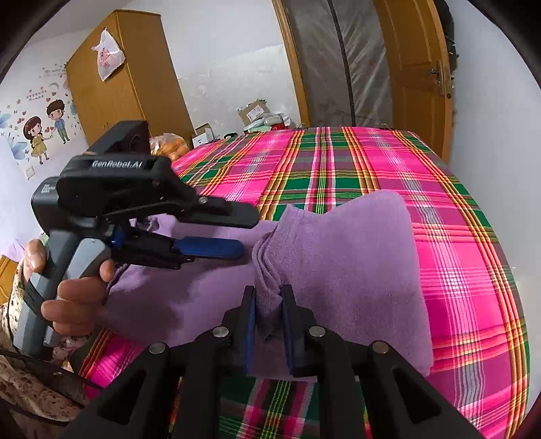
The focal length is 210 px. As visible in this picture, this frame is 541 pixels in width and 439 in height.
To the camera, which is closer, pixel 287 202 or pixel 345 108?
pixel 287 202

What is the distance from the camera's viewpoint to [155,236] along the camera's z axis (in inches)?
6.47

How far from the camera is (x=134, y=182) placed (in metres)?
0.092

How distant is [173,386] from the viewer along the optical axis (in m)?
0.059

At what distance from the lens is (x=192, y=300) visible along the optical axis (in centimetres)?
17.8

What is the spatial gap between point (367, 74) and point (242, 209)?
1.955 metres

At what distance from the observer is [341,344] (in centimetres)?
7.0

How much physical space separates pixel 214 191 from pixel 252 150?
0.693ft

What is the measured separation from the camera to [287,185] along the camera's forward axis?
0.312 metres

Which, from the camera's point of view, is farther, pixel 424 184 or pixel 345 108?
pixel 345 108

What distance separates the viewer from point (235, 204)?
13.8 centimetres

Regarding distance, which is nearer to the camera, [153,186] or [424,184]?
[153,186]

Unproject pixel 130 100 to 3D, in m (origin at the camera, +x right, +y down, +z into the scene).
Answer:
(-0.941, -0.932, 0.937)

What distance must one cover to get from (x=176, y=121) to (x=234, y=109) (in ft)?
1.616

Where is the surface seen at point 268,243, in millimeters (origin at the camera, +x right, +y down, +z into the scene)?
(0, 5, 151)

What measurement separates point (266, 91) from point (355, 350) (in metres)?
1.709

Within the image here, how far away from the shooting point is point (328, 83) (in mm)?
1371
